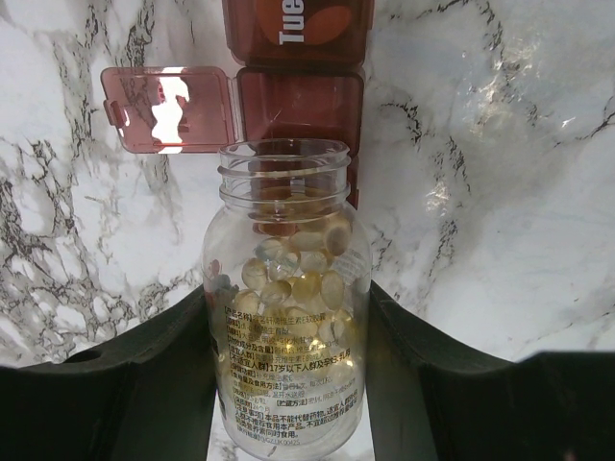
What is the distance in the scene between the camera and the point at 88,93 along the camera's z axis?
0.149 meters

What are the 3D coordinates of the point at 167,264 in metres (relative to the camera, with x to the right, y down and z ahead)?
(-0.076, 0.016, 0.202)

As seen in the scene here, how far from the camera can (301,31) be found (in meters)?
0.100

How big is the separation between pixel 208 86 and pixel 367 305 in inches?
3.21

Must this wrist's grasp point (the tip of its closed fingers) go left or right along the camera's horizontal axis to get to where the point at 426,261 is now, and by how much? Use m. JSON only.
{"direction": "right", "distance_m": 0.058}

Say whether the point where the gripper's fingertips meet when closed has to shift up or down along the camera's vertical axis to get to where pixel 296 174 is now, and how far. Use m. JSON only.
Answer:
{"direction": "up", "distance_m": 0.034}

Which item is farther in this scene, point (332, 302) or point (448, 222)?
point (448, 222)

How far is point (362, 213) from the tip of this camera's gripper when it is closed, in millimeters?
41

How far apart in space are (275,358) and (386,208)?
0.081m

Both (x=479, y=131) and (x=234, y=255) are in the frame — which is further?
(x=479, y=131)

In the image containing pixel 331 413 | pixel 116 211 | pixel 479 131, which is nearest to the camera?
pixel 331 413

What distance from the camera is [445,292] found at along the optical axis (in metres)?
0.175

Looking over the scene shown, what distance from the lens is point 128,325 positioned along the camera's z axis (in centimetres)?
24.6

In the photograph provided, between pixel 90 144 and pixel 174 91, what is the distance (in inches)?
2.92

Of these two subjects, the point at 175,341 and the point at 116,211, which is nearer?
the point at 175,341

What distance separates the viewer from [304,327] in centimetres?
9.8

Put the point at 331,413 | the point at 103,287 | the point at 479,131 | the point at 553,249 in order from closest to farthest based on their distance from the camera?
the point at 331,413 < the point at 479,131 < the point at 553,249 < the point at 103,287

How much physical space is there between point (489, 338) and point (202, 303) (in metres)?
0.148

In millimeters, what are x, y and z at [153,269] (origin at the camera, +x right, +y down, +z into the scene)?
(-86, 19, 206)

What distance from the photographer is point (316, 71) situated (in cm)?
11.0

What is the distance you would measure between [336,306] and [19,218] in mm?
197

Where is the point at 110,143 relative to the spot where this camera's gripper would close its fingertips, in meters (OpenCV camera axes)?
(-0.080, -0.058, 0.012)

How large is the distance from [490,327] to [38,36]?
0.750ft

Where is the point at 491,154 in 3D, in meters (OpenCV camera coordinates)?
(0.064, -0.029, 0.132)

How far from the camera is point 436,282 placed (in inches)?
6.80

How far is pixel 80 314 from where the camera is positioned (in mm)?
249

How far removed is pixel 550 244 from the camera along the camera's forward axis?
14.9cm
